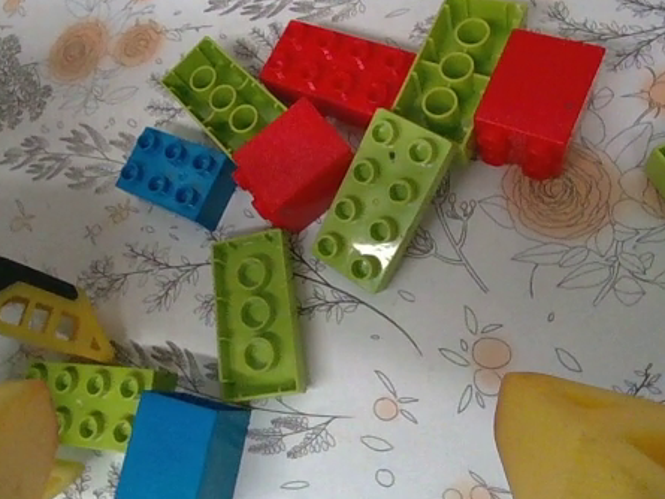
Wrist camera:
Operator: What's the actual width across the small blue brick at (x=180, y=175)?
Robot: 3.1 centimeters
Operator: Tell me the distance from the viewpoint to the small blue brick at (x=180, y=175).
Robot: 25.5 centimeters
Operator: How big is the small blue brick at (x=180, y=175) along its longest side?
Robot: 5.0 centimeters
